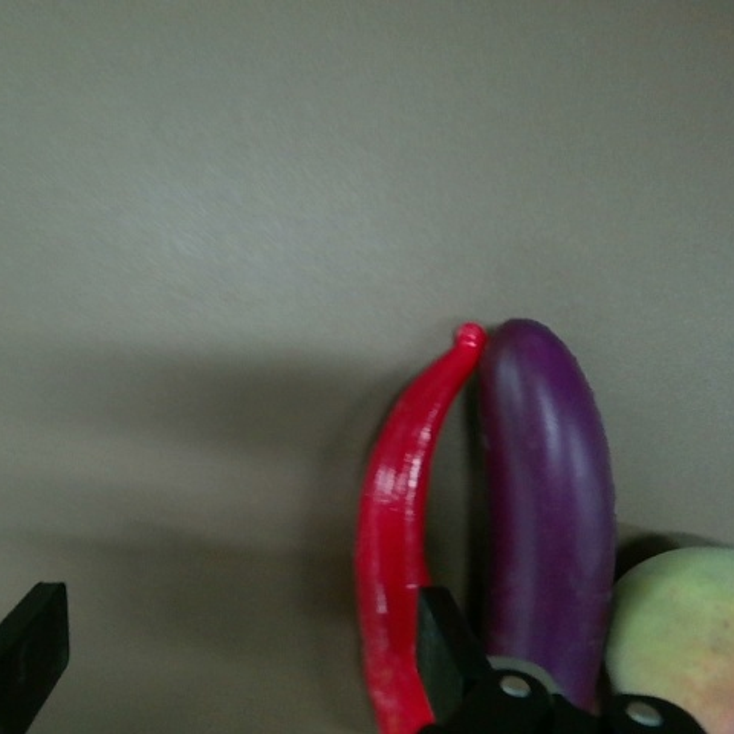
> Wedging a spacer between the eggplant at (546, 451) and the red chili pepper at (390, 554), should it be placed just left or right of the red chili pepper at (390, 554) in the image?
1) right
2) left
1
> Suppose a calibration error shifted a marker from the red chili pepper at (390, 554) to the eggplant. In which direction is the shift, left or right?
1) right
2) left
1
